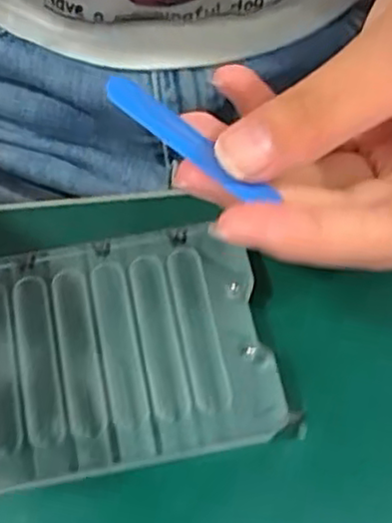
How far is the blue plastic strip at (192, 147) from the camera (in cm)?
16.5
